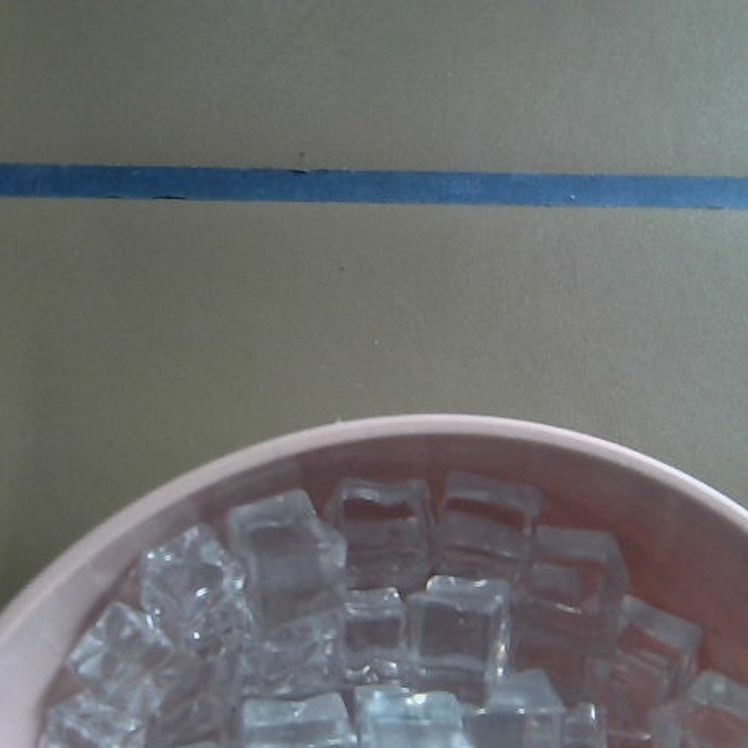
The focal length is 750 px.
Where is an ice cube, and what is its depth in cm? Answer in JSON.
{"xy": [295, 740], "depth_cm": 17.1}
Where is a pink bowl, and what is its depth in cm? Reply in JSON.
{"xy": [706, 561], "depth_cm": 16.0}
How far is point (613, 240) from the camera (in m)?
0.239
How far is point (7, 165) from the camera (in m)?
0.229
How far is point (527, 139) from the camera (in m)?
0.238
